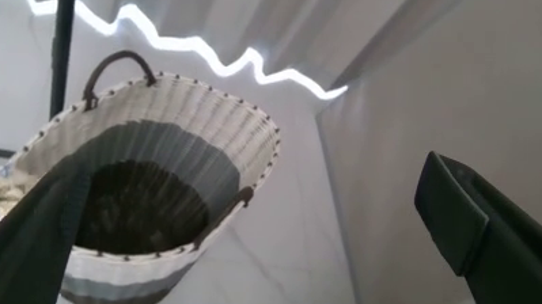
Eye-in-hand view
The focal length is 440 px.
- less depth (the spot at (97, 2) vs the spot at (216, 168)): The spot at (216, 168).
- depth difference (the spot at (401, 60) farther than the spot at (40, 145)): 0.77 metres.
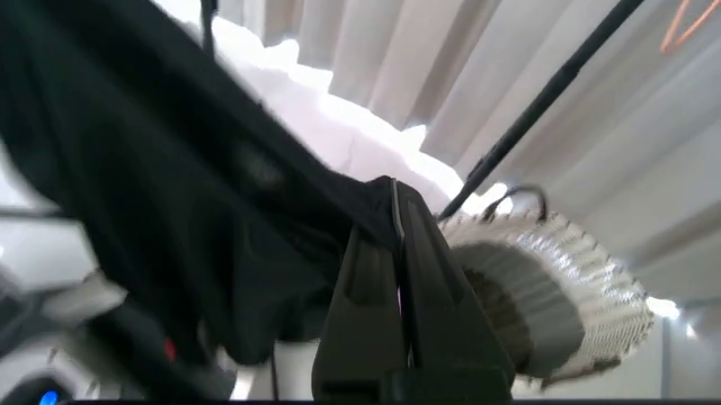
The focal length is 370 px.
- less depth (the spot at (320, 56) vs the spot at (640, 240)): The spot at (640, 240).
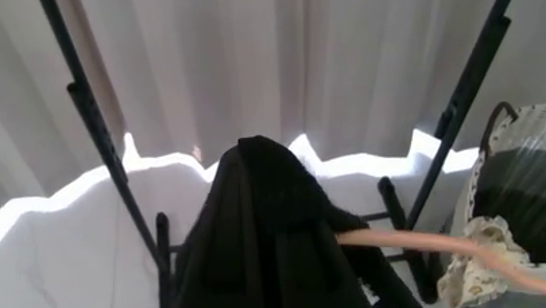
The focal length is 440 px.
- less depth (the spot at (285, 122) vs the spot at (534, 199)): The spot at (534, 199).
